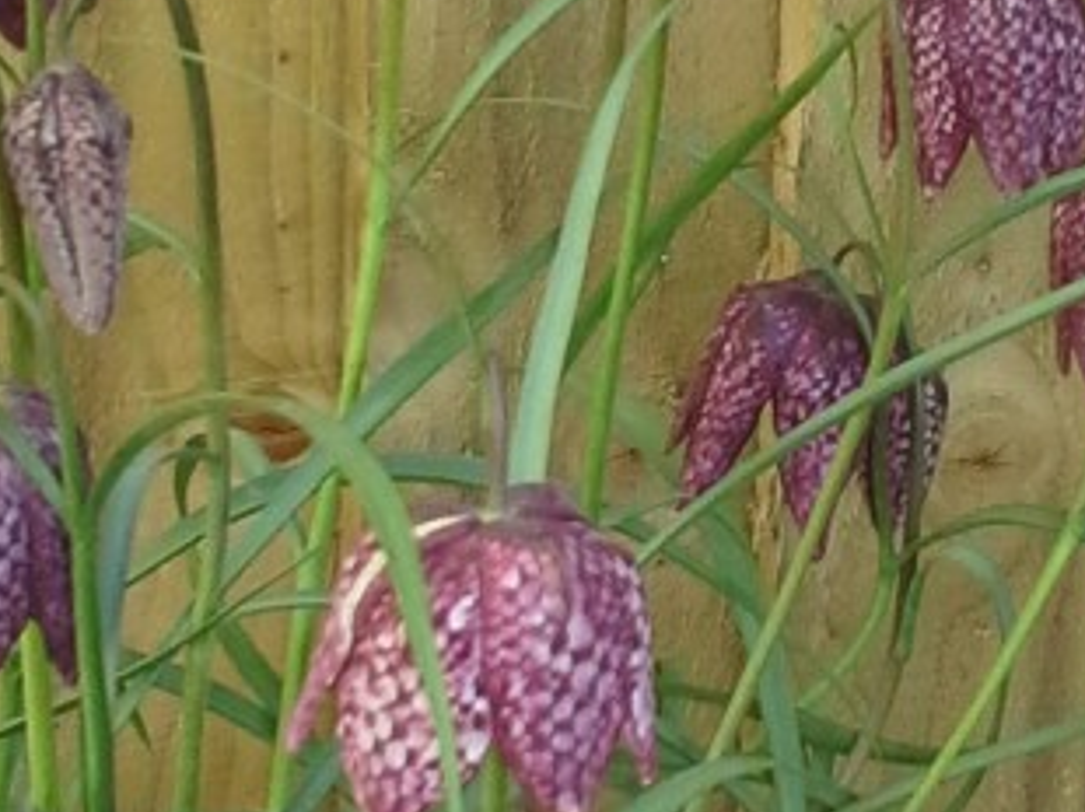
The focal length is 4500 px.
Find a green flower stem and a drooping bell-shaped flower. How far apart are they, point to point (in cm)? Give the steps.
Green flower stem: at (218, 442), depth ~ 59.0 cm
Drooping bell-shaped flower: at (495, 663), depth ~ 51.7 cm
Gap in the image plane ~ 4.5 cm
Depth gap = 59.0 - 51.7 = 7.3 cm
Straight-line distance = sqrt(gap in the image plane**2 + depth gap**2) = sqrt(4.5**2 + 7.3**2) = 8.6 cm
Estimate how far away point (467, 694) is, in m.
0.52
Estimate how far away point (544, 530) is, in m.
0.52
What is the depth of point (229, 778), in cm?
83.7
